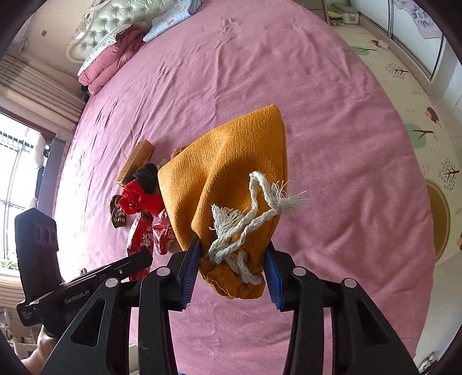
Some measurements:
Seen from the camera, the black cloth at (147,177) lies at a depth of 34.5 cm.
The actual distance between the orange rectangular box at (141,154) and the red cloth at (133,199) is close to 12.5 cm.
